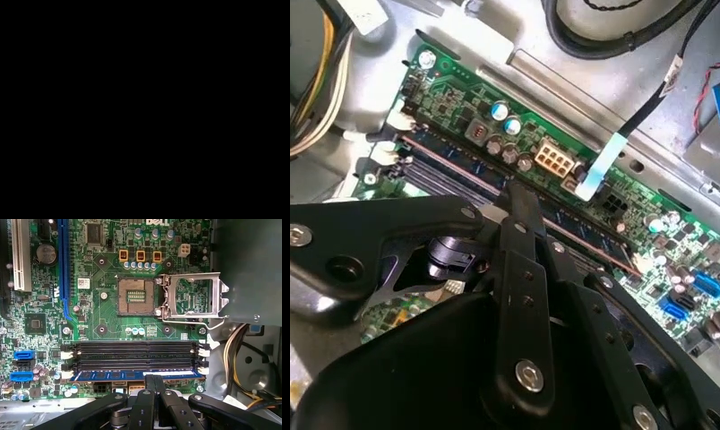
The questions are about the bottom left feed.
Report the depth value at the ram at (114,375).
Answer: It's about 7.1 in away.
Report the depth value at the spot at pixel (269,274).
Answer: It's about 5.1 in away.
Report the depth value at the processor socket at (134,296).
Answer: It's about 7.8 in away.
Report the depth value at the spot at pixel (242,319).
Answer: It's about 6.4 in away.
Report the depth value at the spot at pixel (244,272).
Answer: It's about 6.2 in away.
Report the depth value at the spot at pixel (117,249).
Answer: It's about 7.5 in away.
